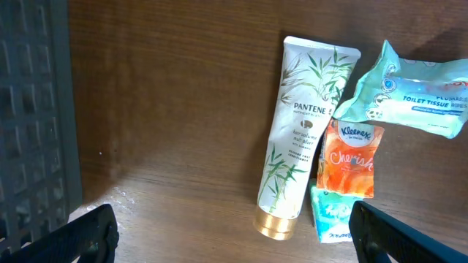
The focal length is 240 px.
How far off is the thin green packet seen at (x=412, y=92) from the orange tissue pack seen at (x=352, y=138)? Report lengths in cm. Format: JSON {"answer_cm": 6.5}
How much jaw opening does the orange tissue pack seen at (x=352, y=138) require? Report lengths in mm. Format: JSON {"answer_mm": 50}
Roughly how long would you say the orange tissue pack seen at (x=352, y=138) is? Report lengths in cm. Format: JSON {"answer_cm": 7.2}
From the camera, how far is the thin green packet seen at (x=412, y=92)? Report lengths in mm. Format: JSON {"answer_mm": 210}
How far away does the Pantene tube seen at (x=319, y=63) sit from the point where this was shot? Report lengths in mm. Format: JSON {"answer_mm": 234}
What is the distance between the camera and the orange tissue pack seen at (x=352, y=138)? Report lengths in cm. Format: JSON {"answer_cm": 23.9}
